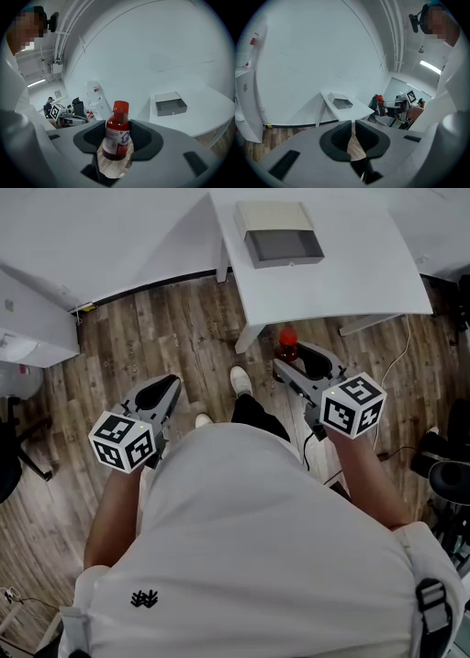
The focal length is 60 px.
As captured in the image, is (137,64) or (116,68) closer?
(137,64)

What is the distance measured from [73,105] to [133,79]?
160.4 centimetres

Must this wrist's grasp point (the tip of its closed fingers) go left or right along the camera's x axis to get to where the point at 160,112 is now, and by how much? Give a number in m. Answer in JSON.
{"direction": "right", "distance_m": 0.309}

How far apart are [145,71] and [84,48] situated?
140.9 centimetres

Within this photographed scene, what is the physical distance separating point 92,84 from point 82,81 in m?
0.665

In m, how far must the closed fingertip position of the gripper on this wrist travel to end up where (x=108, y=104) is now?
1.096

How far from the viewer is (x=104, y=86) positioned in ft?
3.425

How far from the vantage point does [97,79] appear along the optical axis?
1.091 m

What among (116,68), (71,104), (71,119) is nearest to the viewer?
(71,119)

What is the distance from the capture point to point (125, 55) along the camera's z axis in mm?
673

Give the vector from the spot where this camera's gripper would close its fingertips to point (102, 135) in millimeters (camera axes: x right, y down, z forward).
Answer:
(-19, 21, -25)

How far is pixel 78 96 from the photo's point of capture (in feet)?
6.395

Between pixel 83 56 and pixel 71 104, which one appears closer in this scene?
pixel 83 56

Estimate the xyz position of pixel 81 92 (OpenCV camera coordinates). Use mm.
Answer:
(-1253, -18, 1684)

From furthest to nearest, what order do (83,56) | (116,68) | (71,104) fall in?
(71,104) → (83,56) → (116,68)

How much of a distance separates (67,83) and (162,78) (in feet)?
12.241

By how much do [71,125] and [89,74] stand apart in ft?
4.008

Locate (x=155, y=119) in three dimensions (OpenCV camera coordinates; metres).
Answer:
(0.272, 0.191, 0.329)

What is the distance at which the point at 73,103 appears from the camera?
4.130ft

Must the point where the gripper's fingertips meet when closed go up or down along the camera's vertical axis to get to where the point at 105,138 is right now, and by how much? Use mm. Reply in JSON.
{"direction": "down", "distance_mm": 29}

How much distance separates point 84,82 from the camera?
1366 mm

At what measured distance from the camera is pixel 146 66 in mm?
604

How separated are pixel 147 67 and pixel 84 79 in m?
1.427

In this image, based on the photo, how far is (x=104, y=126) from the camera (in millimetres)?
85

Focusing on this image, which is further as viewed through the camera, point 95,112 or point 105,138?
point 95,112

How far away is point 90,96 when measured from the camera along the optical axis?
0.994 metres

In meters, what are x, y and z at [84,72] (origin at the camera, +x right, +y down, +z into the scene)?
(-0.871, -0.534, 1.247)
